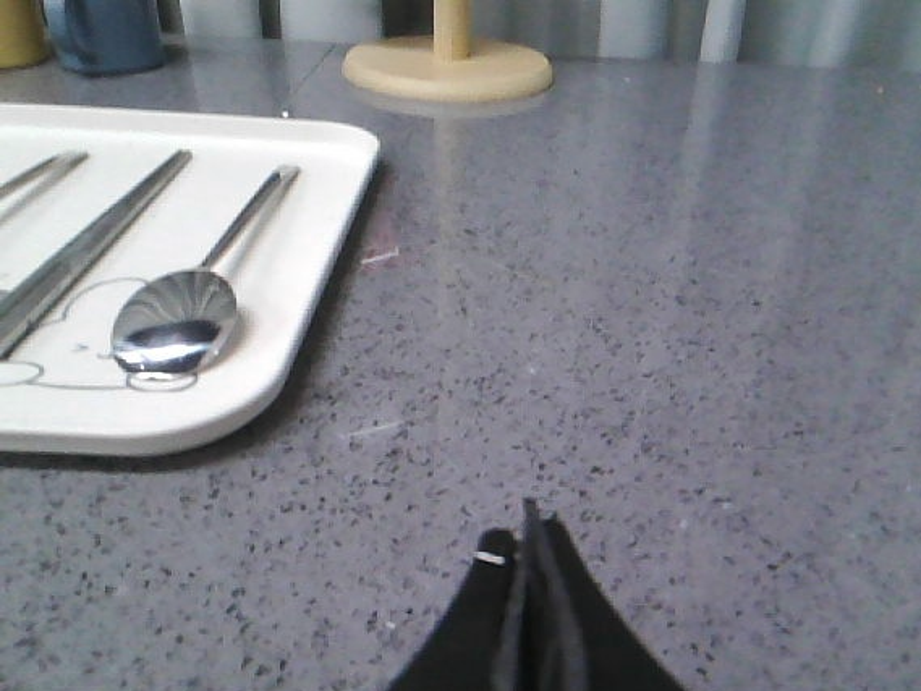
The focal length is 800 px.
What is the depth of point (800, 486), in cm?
22.0
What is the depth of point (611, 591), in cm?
18.5
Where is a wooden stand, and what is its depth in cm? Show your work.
Pixel: (447, 65)
Endpoints: (350, 50), (534, 50)
Span in pixels = 534 - 350 = 184 px
Physical span ~ 13.5 cm
Depth = focal length * physical span / span in pixels = 800 * 13.5 / 184 = 58.7 cm
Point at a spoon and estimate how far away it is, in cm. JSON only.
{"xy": [174, 324], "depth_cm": 25.4}
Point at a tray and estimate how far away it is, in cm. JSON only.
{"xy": [70, 400], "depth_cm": 23.3}
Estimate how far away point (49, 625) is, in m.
0.170
